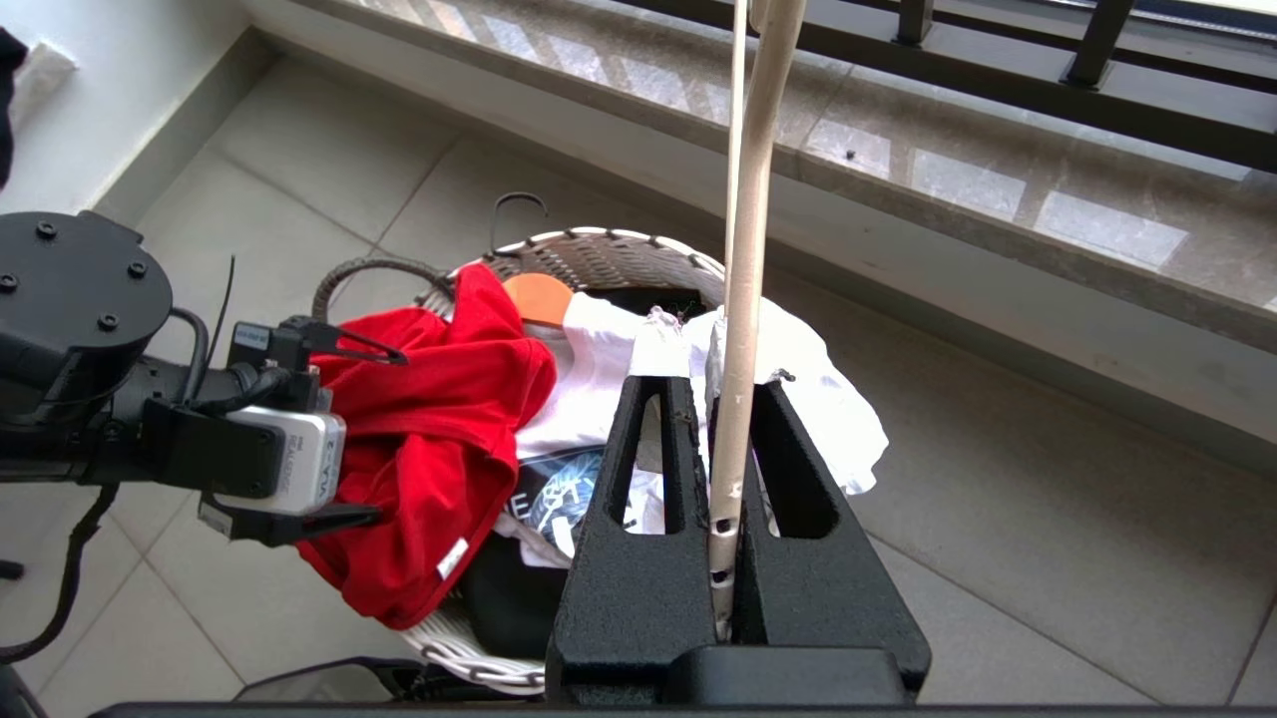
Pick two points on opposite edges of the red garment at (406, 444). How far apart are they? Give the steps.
Real size ≈ 24.3 cm
Endpoints: (346, 601), (475, 266)
Size in pixels = √((475 − 346)² + (601 − 266)²) = 359 px
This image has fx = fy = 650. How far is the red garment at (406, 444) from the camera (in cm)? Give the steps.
Depth = focal length × real size / size in pixels = 650 × 24.3 / 359 = 44.0 cm
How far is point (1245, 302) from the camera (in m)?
0.419
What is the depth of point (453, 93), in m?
0.948
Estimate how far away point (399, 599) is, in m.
0.413
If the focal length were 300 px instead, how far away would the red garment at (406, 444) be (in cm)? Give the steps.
Depth = focal length × real size / size in pixels = 300 × 24.3 / 359 = 20.3 cm
